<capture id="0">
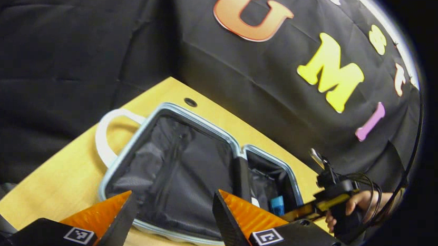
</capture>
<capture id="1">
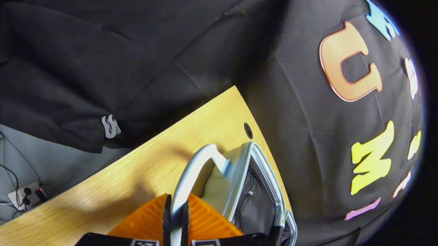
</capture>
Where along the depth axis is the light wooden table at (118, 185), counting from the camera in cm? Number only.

11

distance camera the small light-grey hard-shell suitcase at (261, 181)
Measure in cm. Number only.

28

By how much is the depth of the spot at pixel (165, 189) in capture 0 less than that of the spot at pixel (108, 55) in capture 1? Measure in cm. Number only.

19

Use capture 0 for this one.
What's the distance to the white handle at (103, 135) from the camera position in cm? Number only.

20

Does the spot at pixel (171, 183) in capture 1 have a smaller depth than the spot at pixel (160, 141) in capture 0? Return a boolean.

True

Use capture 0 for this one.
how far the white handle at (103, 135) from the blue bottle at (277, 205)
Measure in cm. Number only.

43

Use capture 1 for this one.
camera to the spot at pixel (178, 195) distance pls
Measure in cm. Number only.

11

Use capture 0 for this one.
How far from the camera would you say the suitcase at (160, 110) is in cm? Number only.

32

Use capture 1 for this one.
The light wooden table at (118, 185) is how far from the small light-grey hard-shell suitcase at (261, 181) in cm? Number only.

24

